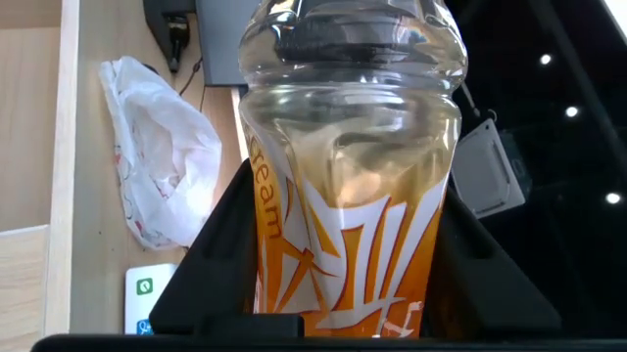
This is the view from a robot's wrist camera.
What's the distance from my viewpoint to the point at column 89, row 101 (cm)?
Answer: Roughly 38.5 centimetres.
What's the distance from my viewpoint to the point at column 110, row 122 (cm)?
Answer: Roughly 42.7 centimetres.
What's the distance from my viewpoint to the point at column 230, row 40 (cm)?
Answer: Roughly 85.3 centimetres.
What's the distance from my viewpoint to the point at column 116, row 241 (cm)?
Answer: Roughly 38.7 centimetres.
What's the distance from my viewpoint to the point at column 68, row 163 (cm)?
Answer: Roughly 31.2 centimetres.
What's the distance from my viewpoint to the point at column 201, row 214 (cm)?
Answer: Roughly 64.9 centimetres.
